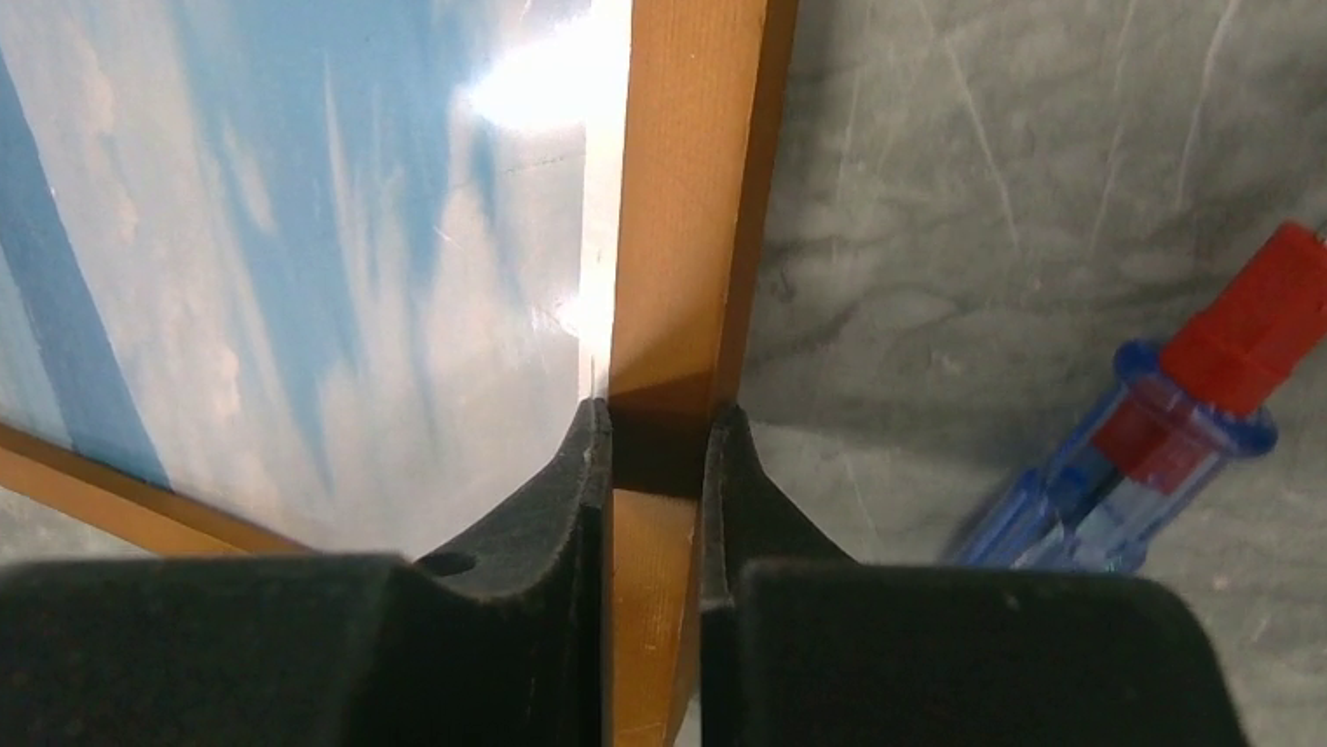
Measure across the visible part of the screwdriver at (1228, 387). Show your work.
Physical span ≈ 2.0 cm
Edges: (1179, 332), (1275, 440)
Span in the image = √((1275 - 1179)² + (440 - 332)²) = 144 px
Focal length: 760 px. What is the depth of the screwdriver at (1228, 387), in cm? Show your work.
Distance from the camera = focal length · physical span / span in the image = 760 · 2.0 / 144 = 10.6 cm
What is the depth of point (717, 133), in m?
0.113
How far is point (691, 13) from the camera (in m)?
0.108
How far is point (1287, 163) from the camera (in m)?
0.106
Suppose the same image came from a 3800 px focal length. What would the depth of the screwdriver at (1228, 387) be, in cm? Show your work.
Distance from the camera = focal length · physical span / span in the image = 3800 · 2.0 / 144 = 52.8 cm
